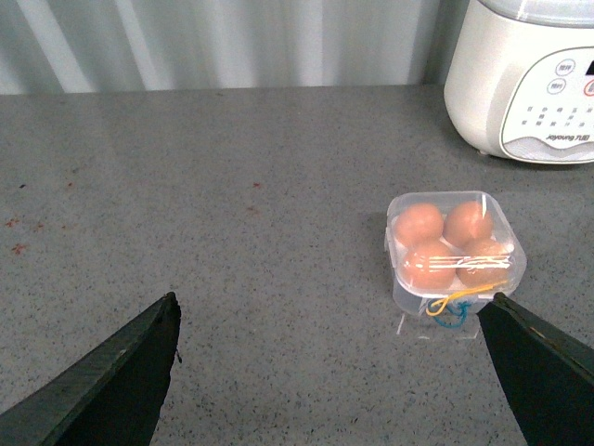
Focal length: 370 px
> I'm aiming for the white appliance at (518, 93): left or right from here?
right
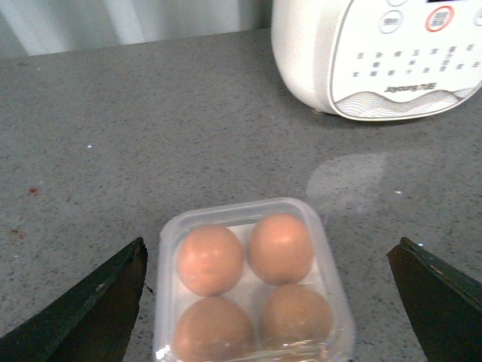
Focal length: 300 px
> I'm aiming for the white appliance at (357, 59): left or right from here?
right
